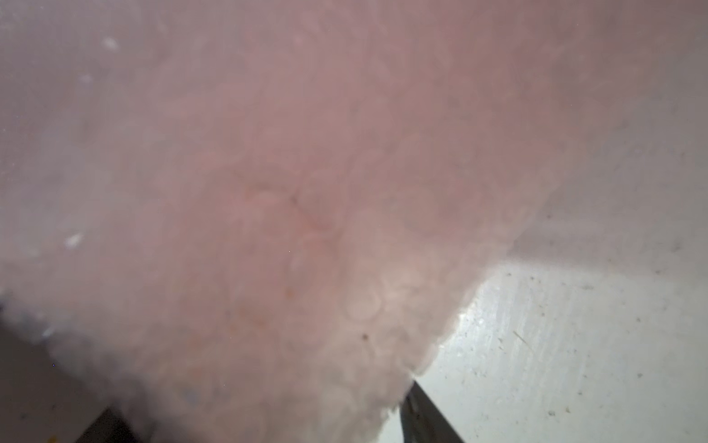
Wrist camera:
### Okay, the spot at pixel (x=569, y=365) versus the spot at pixel (x=406, y=25): which one's closer to the camera?
spot at pixel (x=406, y=25)

### Say the depth of the spot at pixel (x=578, y=219). Give it in inches.
4.7

### What distance is the spot at pixel (x=597, y=345) from the camera at (inches)?
5.2

### Work out how far the spot at pixel (x=526, y=257) is from the camera's viewpoint. Give it in inches.
5.0

### How far is the spot at pixel (x=597, y=345) located from the spot at pixel (x=578, y=219) (inches)?
2.0

### the depth at the spot at pixel (x=582, y=422) (inches)?
5.7

### Depth reading at the spot at pixel (x=565, y=317) (inches)?
5.2

### In three-dimensional space, how far apart are the spot at pixel (x=569, y=365) and the spot at pixel (x=565, y=317) (inches)?
0.8

